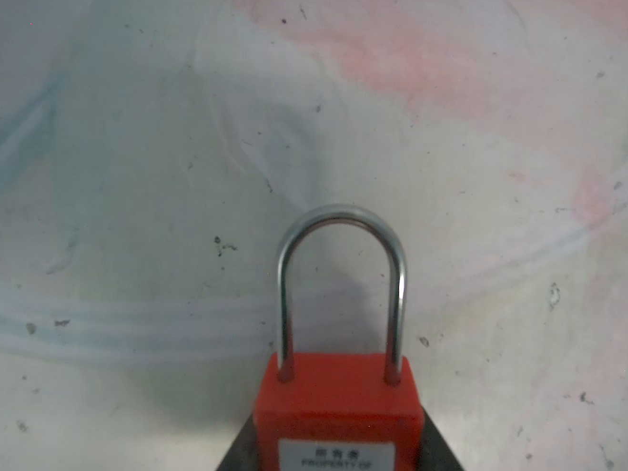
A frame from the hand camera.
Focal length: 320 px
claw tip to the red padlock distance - 2 cm
